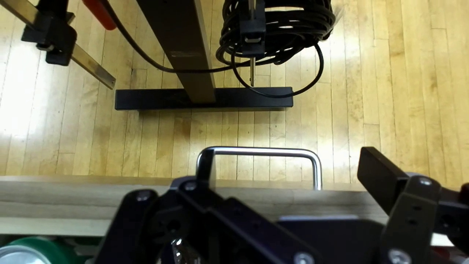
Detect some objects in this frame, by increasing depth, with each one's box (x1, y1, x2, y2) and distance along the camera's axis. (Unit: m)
1. black bar clamp: [239, 0, 266, 59]; 0.233 m
2. black bar clamp: [21, 0, 77, 66]; 0.256 m
3. black coiled cable: [100, 0, 336, 98]; 0.300 m
4. black metal stand: [115, 87, 293, 111]; 0.917 m

